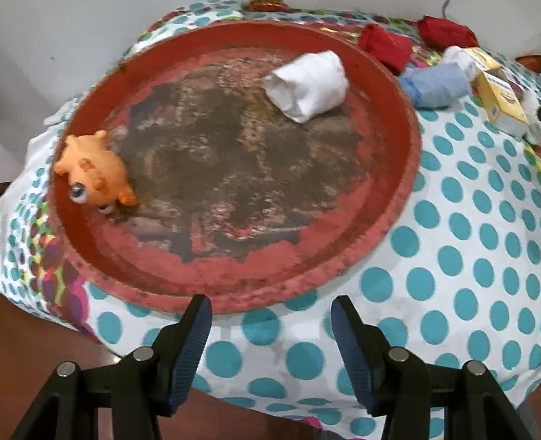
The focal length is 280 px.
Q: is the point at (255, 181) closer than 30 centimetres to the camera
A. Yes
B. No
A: A. Yes
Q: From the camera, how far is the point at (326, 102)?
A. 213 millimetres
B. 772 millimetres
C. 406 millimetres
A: A. 213 millimetres
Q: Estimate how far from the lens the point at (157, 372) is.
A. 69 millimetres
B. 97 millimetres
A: A. 69 millimetres
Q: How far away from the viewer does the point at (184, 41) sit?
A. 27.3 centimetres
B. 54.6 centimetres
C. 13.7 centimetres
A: A. 27.3 centimetres
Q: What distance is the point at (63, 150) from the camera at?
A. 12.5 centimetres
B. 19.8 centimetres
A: B. 19.8 centimetres
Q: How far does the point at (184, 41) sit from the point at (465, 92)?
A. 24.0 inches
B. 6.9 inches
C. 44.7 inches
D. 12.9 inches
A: D. 12.9 inches
